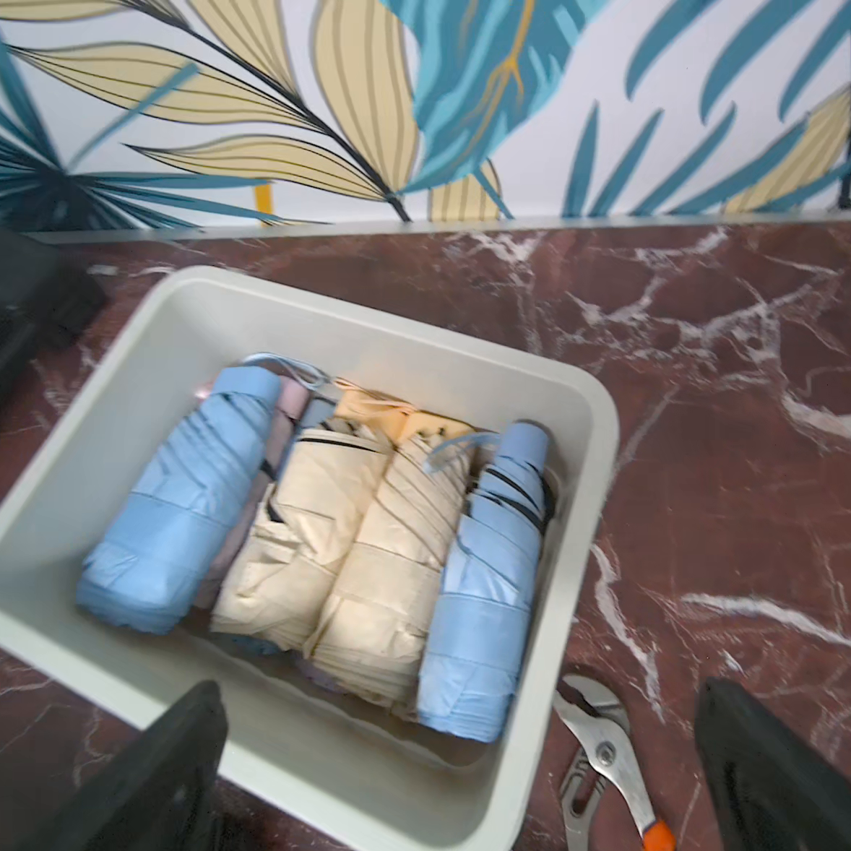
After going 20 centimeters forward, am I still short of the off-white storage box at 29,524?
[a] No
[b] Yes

[a] No

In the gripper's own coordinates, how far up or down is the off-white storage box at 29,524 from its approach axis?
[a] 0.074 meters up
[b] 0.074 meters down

[b] 0.074 meters down

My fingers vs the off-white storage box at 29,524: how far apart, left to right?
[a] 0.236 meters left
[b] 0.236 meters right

[a] 0.236 meters left

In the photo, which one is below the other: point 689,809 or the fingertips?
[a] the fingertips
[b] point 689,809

[b] point 689,809

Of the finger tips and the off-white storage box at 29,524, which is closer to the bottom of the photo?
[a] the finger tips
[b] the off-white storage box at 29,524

[a] the finger tips

